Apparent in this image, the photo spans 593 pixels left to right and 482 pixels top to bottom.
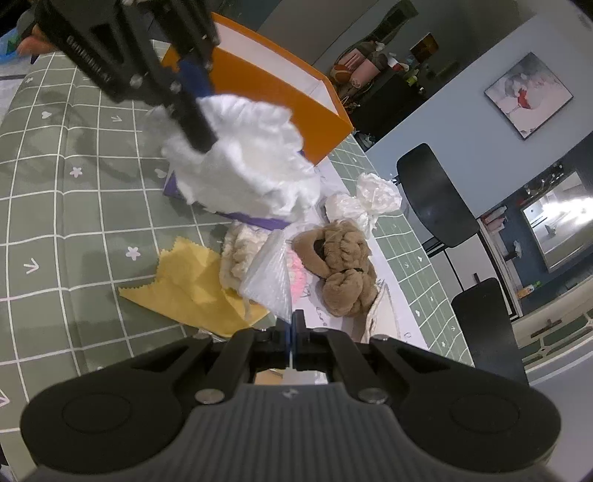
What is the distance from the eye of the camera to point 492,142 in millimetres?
1363

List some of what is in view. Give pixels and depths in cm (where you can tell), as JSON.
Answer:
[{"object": "checked tablecloth", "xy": [75, 207], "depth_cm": 18.8}, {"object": "clear bag", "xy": [271, 281]}]

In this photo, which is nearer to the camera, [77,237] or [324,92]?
[77,237]

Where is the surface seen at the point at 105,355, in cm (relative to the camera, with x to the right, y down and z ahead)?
(-13.7, 7.6, 16.0)

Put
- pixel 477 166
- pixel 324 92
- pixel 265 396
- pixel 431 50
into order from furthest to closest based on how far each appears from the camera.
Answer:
pixel 431 50, pixel 477 166, pixel 324 92, pixel 265 396

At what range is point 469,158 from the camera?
1500mm

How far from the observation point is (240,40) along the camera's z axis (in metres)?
0.392

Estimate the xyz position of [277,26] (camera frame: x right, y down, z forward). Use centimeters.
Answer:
(-11.9, -186.3, 174.4)

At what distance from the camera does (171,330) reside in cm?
20.4

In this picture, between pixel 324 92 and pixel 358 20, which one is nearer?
pixel 324 92

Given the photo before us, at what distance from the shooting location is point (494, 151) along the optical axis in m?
1.361

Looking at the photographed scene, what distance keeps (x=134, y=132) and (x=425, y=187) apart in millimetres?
944

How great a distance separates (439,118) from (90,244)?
208.8 cm

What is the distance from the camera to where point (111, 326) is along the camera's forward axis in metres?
0.173

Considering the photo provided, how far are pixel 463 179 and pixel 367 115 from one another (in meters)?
1.700

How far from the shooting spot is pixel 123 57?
0.281 ft

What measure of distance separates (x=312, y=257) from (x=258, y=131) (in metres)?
0.209

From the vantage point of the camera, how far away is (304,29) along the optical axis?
1.855 m
